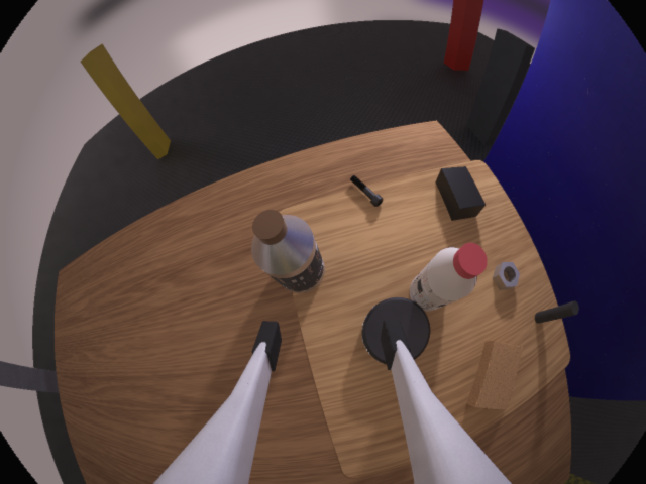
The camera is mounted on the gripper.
(1) How do the spot at (124, 179) and the cylinder located at (557, 313) compare, which is closer to the camera?
Solution: cylinder located at (557, 313)
(2) What depth does the camera see the block located at (459, 193) at (inches)?
Solution: 12.2
(3) From where this photo was taken, how far away is the bolt located at (372, 198) (inches)?
Solution: 13.7
(4) How much farther into the scene does the spot at (362, 58) lie than the can located at (409, 321) (inches)?
Solution: 69.3
